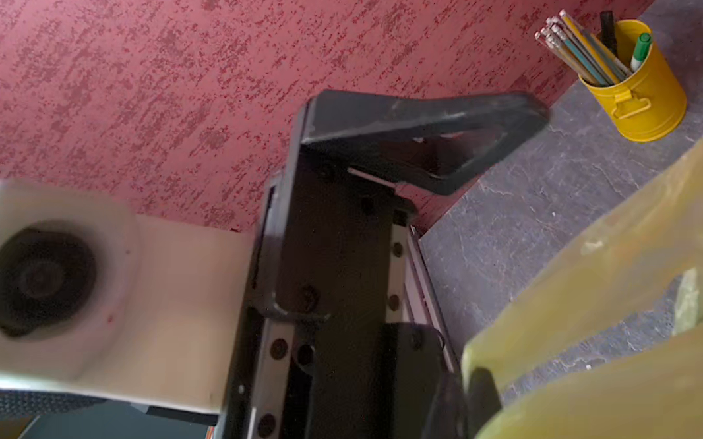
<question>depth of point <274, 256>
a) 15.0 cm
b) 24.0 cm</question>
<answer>a</answer>
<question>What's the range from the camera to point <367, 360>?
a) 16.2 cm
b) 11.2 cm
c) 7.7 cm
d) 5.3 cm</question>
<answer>a</answer>
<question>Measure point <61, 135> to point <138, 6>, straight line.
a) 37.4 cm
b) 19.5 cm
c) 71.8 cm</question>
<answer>b</answer>
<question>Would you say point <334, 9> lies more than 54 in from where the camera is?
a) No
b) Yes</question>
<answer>a</answer>
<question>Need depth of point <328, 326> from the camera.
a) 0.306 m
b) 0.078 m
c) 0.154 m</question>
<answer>c</answer>
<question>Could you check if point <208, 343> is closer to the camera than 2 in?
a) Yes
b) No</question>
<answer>b</answer>
